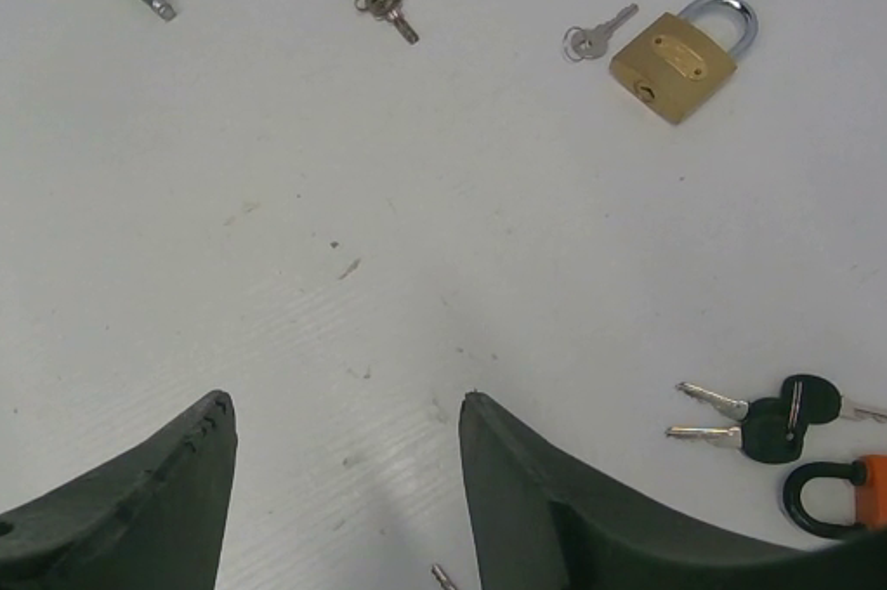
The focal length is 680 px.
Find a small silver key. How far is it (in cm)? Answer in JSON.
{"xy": [585, 44], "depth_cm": 36.5}
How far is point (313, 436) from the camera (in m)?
0.33
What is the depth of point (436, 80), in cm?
37.3
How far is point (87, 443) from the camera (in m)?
0.35
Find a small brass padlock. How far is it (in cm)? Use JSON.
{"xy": [674, 66], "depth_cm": 33.8}
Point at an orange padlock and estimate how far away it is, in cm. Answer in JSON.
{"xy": [879, 478], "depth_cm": 27.7}
